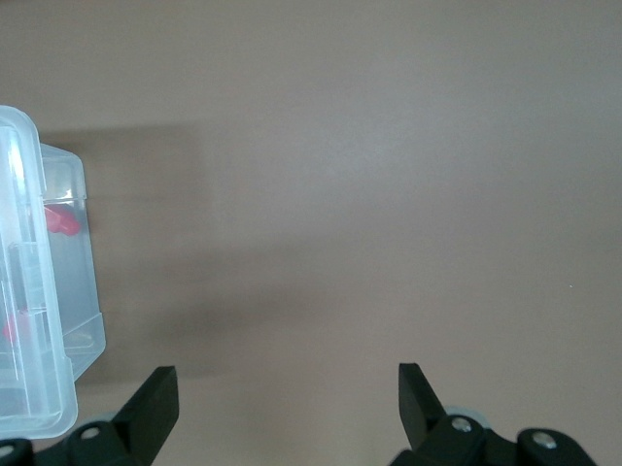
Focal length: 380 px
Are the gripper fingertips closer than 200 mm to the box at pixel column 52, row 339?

no

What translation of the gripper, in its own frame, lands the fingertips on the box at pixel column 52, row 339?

296 mm left / 97 mm down / 272 mm forward

